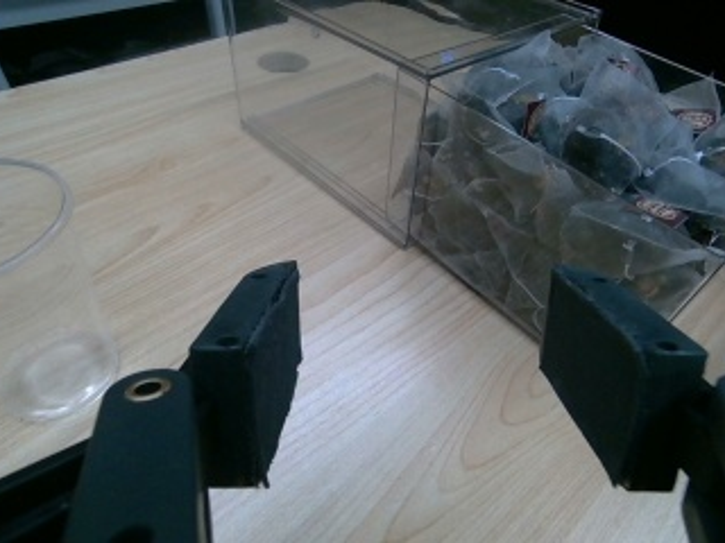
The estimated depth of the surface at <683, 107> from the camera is 26.7 cm.
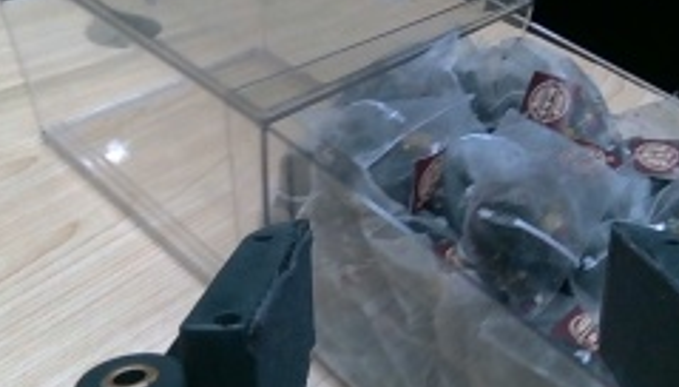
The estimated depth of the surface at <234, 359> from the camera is 7.2 cm.
